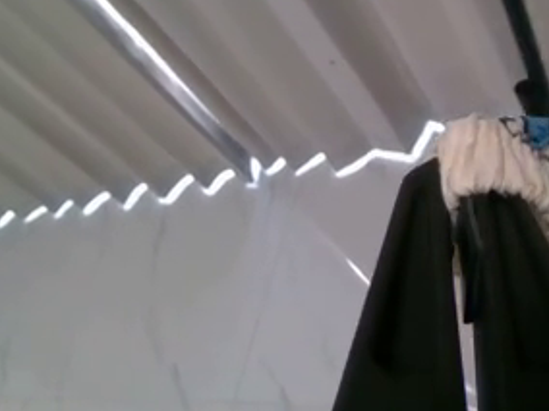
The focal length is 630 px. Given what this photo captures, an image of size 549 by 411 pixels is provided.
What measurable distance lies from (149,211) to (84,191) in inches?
12.60

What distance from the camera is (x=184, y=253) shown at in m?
1.978

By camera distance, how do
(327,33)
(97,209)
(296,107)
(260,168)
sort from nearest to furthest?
(327,33)
(296,107)
(260,168)
(97,209)

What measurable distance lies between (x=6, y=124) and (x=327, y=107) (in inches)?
40.48

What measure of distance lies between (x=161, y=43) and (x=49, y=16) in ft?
0.882

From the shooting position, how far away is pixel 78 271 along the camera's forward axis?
2.224 metres

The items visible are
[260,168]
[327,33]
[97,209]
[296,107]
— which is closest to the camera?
[327,33]

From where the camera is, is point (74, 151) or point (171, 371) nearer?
point (171, 371)

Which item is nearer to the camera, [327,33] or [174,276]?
[327,33]

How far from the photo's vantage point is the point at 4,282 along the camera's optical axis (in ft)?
7.976

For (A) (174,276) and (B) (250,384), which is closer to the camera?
(B) (250,384)

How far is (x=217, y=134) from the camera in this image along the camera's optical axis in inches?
73.27

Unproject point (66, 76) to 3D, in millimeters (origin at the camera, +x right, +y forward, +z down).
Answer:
(-541, 1813, -348)

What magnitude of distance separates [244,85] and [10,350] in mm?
1243

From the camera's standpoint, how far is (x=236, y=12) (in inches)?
56.19

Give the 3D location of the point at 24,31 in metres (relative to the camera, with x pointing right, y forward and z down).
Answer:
(-0.608, 1.702, -0.434)

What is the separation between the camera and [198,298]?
1.867m

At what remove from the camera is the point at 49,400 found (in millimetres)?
2038

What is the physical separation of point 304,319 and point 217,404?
30.7 cm

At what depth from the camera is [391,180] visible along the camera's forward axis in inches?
64.59

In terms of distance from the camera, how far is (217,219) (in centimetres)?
196.3

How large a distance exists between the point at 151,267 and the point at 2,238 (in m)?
0.807

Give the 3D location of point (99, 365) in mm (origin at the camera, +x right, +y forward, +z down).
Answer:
(-494, 1975, 468)
